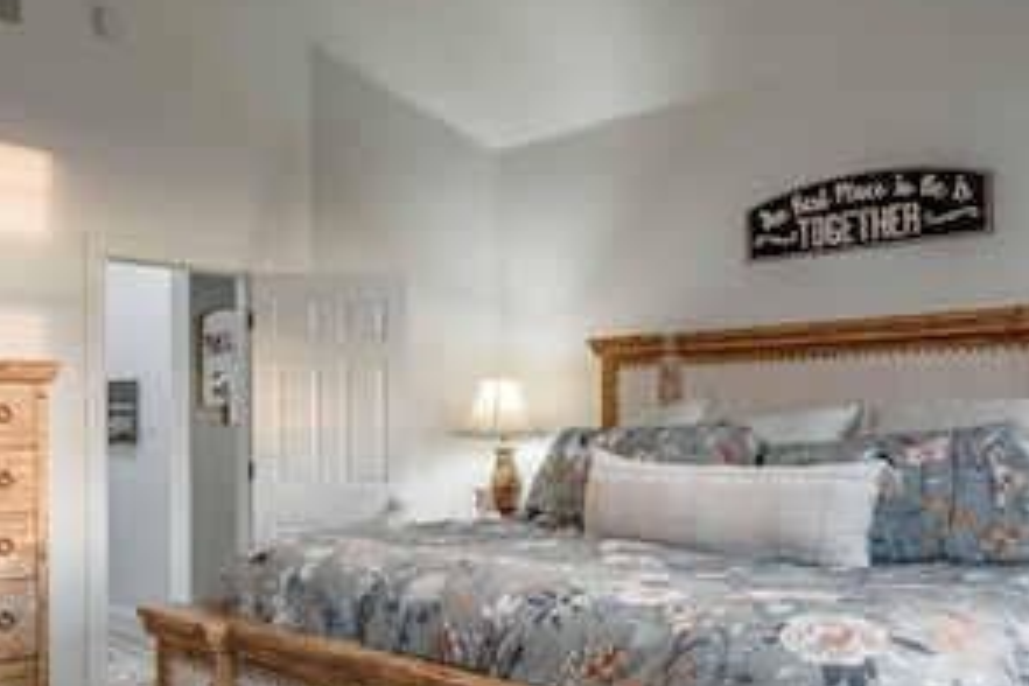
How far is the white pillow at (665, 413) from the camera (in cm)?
402.7
